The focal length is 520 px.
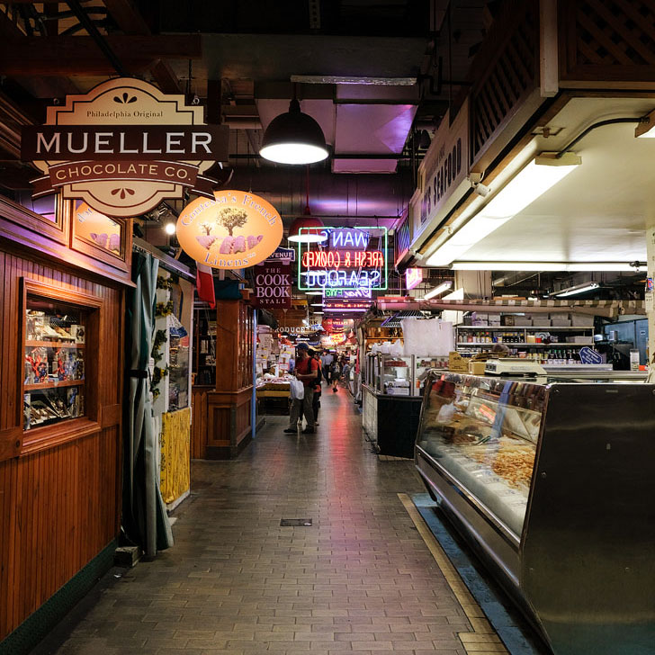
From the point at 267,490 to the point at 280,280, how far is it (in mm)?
4926

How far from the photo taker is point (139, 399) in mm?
5027

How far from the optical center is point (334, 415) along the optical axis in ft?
54.5

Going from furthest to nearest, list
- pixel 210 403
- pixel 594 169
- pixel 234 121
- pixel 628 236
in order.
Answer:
1. pixel 210 403
2. pixel 234 121
3. pixel 628 236
4. pixel 594 169

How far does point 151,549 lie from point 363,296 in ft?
27.0

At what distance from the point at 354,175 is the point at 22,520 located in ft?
25.5

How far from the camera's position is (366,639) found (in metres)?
3.54

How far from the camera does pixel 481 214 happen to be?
435 centimetres

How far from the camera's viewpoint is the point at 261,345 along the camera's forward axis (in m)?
16.3

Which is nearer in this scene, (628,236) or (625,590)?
(625,590)

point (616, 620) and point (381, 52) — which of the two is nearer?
point (616, 620)

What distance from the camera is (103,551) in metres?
4.61

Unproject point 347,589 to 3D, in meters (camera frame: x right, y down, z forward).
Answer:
(0.17, 2.17, 4.32)

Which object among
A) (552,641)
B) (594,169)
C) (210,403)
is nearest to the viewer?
(552,641)

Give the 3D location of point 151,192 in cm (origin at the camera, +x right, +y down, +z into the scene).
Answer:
(-108, -83, 321)

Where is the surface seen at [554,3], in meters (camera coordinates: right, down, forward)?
(1.11, -1.58, 2.55)

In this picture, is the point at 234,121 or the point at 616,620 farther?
the point at 234,121

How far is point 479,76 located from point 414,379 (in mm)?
6716

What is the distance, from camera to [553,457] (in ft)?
9.84

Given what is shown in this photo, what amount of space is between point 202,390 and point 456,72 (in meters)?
6.83

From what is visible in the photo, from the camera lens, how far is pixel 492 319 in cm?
1647

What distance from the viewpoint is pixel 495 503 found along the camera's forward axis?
4035mm

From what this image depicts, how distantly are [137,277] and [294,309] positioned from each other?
12.9 m
